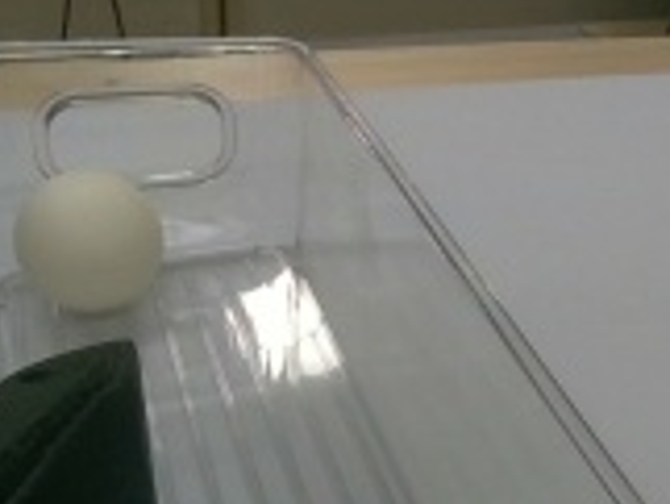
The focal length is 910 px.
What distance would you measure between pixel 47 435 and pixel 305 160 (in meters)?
0.211

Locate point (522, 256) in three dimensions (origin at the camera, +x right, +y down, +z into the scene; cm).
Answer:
(6.8, 0.2, 32.3)

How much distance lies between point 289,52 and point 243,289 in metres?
0.075

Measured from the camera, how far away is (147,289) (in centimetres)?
28.8

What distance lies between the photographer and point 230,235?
1.025 feet

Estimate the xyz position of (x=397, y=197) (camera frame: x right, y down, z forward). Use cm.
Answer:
(1.5, -1.2, 21.5)

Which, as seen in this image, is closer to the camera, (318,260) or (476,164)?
(318,260)

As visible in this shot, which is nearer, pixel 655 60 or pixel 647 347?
pixel 647 347

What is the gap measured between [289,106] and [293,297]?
6.0 centimetres

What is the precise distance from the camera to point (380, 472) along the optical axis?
0.766ft

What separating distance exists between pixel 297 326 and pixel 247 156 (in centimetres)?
5.7

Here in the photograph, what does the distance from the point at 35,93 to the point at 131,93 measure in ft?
0.082

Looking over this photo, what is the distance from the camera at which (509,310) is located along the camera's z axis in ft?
0.969

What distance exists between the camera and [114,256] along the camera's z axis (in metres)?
0.273

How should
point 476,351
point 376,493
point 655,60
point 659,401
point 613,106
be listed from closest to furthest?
point 476,351 < point 376,493 < point 659,401 < point 613,106 < point 655,60

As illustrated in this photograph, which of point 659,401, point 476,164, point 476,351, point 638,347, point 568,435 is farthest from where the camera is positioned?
point 476,164

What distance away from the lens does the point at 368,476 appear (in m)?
0.232

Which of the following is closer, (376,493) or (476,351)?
(476,351)

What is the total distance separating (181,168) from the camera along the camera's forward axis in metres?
0.298

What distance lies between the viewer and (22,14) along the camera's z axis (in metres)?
1.461

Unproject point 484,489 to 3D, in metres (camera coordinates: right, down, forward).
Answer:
(0.039, 0.062, 0.229)

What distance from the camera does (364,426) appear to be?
247 mm

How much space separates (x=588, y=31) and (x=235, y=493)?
1.724 meters
